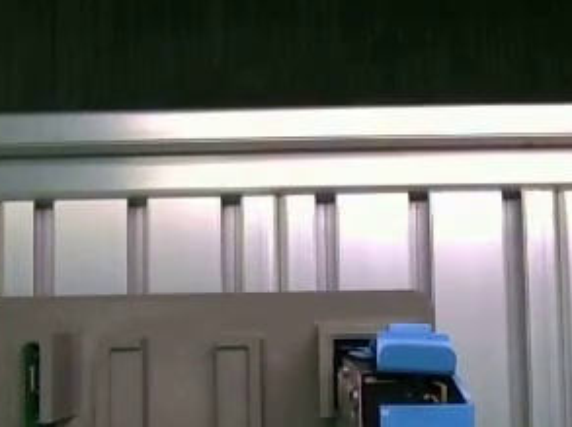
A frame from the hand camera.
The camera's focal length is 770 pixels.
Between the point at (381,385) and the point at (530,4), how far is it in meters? 1.107
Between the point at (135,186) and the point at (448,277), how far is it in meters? 0.137
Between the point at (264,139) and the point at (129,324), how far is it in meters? 0.095
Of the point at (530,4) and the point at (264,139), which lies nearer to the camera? point at (264,139)
